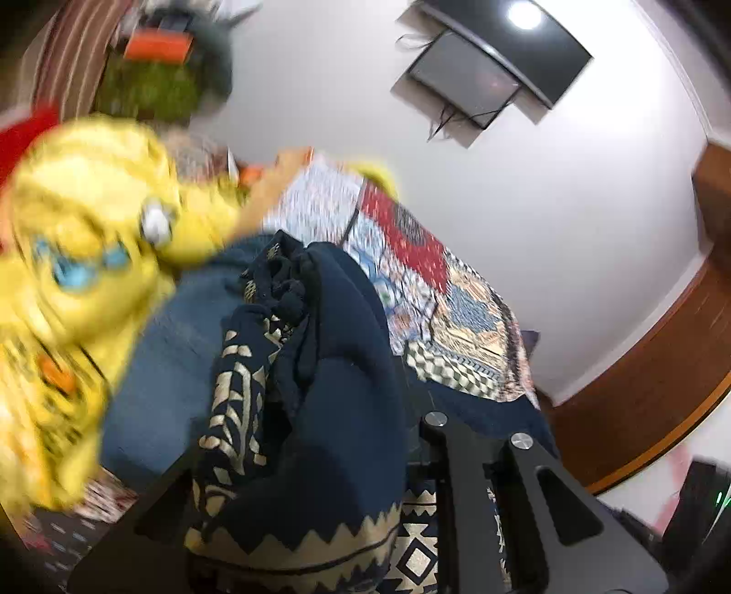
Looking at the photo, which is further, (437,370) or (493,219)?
(493,219)

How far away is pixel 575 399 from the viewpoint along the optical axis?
160.6cm

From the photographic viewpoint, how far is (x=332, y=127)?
103.0cm

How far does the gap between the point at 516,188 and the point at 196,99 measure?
1528 mm

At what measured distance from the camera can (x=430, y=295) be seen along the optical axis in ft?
1.558

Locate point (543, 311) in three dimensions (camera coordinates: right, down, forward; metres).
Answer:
(1.023, 0.093, 1.387)

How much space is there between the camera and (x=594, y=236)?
1.089 metres

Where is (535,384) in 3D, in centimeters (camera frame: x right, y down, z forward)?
(125.9, 66.3, 173.5)

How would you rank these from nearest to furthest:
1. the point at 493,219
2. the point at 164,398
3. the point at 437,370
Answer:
the point at 164,398, the point at 437,370, the point at 493,219

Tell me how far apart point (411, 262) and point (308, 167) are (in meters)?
0.241

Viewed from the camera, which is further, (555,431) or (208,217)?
(555,431)

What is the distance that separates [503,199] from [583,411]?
167.0cm

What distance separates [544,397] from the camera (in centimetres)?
180.9

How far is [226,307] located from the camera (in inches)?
9.18

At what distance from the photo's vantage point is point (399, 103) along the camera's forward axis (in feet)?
3.083

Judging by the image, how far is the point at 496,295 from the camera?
0.654 metres

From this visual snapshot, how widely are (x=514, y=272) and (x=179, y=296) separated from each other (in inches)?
56.20
